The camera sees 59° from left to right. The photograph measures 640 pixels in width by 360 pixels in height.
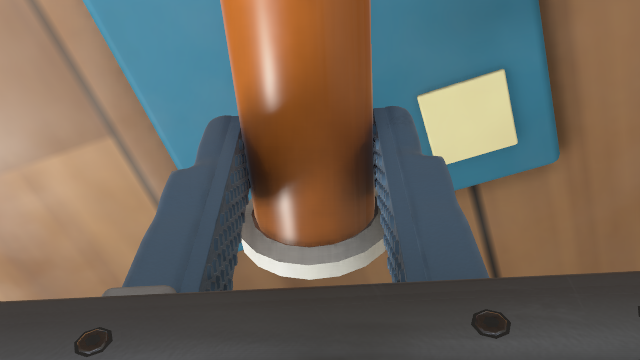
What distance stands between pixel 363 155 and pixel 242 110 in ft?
0.109

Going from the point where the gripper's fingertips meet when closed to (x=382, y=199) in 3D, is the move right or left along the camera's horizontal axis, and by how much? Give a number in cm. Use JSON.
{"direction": "right", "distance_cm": 1.8}

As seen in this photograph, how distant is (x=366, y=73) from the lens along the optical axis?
0.137 metres

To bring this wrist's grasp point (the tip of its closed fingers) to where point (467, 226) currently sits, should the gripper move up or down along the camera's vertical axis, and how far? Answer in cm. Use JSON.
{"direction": "down", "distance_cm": 2.0}

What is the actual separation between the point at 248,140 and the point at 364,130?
0.098 feet

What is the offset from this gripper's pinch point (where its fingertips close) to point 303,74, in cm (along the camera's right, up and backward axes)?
(-0.1, 1.3, 3.7)

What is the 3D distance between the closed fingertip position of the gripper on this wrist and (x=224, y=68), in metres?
0.073

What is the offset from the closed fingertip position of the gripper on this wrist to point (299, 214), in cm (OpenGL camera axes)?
(-0.3, -2.0, 1.6)

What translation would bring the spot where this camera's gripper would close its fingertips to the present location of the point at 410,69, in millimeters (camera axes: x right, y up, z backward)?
(38, 32, -56)

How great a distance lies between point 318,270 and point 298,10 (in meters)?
0.068

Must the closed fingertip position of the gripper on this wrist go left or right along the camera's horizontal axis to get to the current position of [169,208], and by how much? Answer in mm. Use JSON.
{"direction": "left", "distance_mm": 29}

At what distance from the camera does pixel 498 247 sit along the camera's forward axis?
27.8 cm

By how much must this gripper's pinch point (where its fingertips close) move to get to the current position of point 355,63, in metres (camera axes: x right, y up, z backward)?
(0.011, 0.016, 0.032)

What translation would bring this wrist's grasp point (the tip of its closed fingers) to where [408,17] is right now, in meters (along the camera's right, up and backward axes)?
(0.036, 0.049, -0.045)

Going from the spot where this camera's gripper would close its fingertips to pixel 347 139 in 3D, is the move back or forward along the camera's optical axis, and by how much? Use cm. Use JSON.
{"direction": "back", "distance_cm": 2.4}

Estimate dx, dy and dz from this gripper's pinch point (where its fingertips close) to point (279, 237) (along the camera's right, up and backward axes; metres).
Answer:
(-0.008, -0.027, 0.009)

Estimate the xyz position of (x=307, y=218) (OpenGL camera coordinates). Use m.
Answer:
(-0.003, -0.010, -0.148)

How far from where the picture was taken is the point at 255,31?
0.405ft

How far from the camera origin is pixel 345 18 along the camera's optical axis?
12.4 centimetres

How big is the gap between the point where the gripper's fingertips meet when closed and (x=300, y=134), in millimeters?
29
